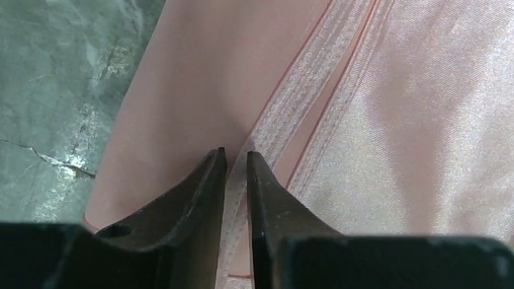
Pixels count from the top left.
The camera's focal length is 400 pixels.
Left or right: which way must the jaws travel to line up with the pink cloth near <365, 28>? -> Right for the pink cloth near <365, 28>.
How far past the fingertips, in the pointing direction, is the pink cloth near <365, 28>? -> 1.6 inches forward.
